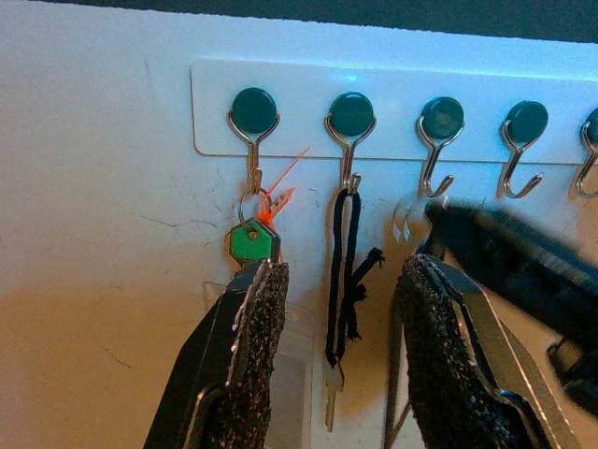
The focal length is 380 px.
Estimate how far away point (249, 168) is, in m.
0.13
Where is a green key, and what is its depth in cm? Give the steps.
Position in the image: (254, 242)
Endpoints: (229, 244), (278, 237)
Size in pixels = sqrt((278 - 229)^2 + (244 - 237)^2) = 49 px
Physical size ≈ 1.7 cm
Depth = focal length * physical size / size in pixels = 380 * 1.7 / 49 = 13.2 cm
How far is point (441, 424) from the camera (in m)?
0.07
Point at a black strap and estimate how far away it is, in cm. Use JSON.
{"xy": [353, 294], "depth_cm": 14.9}
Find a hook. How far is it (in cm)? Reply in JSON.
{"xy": [441, 121], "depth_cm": 13.1}
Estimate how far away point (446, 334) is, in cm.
7.6
